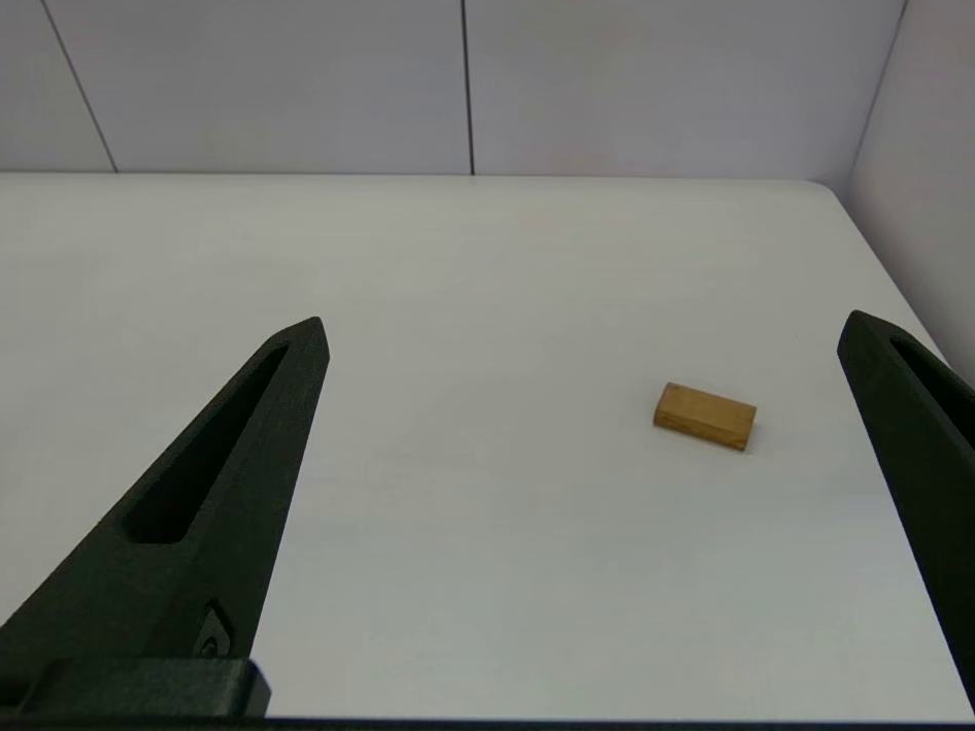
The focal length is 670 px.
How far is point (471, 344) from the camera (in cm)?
49.7
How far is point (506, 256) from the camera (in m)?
0.596
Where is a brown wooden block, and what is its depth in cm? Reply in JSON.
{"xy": [704, 414], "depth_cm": 41.5}
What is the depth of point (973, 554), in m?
0.086
